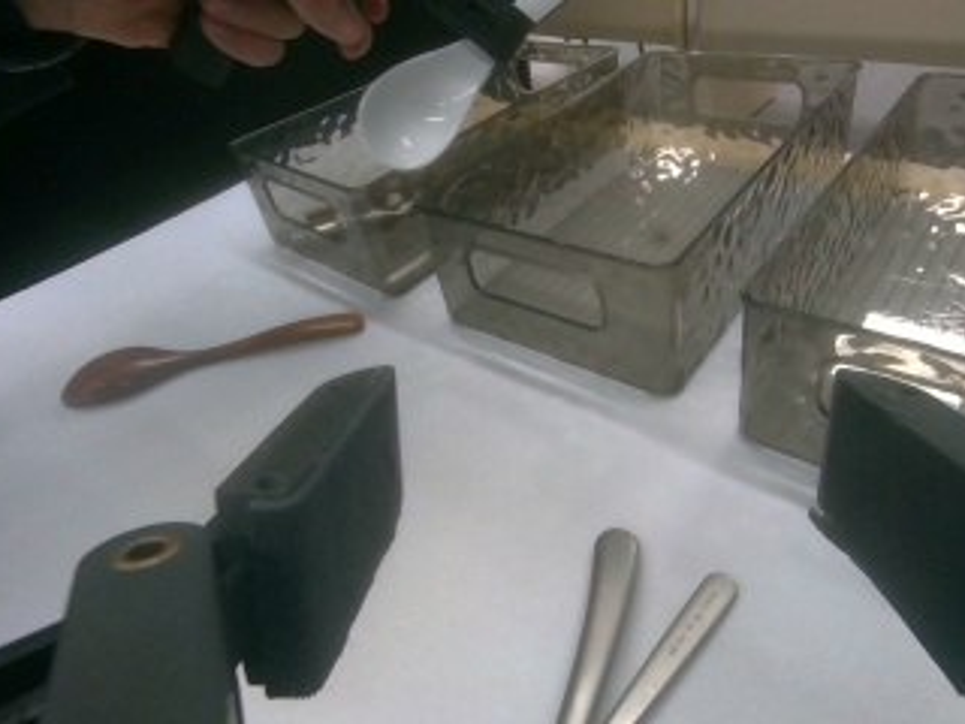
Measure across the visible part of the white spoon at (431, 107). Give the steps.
Actual size: about 4.1 cm
Edge pixels: (393, 69), (457, 133)
Size in pixels = sqrt((457 - 393)^2 + (133 - 69)^2) = 91 px
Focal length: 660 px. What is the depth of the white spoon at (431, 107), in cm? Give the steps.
Distance from the camera = focal length * actual size / size in pixels = 660 * 4.1 / 91 = 29.7 cm
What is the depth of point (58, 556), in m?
0.297
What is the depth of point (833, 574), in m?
0.238
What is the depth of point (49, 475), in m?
0.339
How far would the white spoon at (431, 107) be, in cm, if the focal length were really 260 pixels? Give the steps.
Distance from the camera = focal length * actual size / size in pixels = 260 * 4.1 / 91 = 11.7 cm
